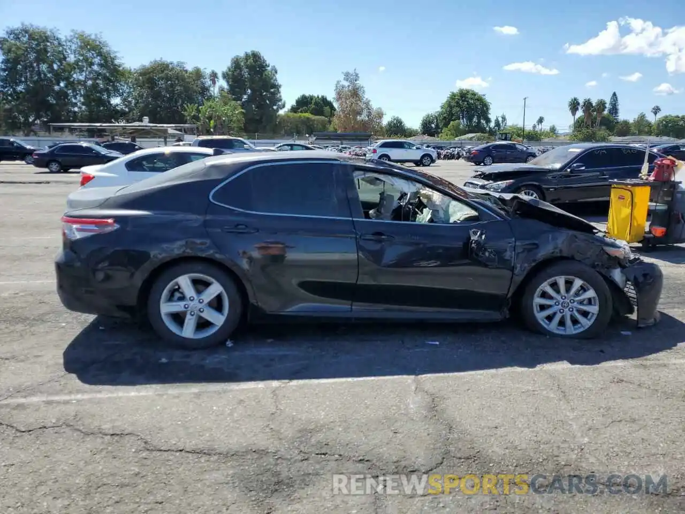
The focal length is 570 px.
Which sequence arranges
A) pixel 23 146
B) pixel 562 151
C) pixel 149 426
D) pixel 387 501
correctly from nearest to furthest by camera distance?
pixel 387 501 → pixel 149 426 → pixel 562 151 → pixel 23 146

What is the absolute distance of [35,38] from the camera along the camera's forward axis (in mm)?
67250

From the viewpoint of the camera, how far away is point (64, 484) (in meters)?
2.87

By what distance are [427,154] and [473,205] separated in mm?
34649

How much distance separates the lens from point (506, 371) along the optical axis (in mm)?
4293

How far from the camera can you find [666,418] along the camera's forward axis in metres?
3.63

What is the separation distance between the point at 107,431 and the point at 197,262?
1551 millimetres

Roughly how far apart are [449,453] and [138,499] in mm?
1661

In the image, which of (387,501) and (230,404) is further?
(230,404)

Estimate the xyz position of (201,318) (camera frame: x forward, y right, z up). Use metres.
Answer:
(4.57, -1.13, -0.49)

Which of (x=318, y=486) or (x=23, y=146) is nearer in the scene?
(x=318, y=486)

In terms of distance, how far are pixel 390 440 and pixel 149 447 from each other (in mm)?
1377

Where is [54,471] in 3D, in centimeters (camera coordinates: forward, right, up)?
(297, -151, -112)

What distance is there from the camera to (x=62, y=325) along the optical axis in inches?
203

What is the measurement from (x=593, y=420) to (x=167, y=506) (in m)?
2.57

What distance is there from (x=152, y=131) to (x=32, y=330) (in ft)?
155

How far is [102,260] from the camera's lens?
447 cm

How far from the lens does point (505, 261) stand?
4.81 meters

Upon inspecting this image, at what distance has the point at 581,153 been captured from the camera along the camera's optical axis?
40.3 ft

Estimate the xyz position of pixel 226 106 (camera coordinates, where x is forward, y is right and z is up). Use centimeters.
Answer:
(7050, -1436, 1867)

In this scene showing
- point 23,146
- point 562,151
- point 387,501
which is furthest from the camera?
point 23,146

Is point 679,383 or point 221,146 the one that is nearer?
point 679,383

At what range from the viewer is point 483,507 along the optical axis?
2783 mm
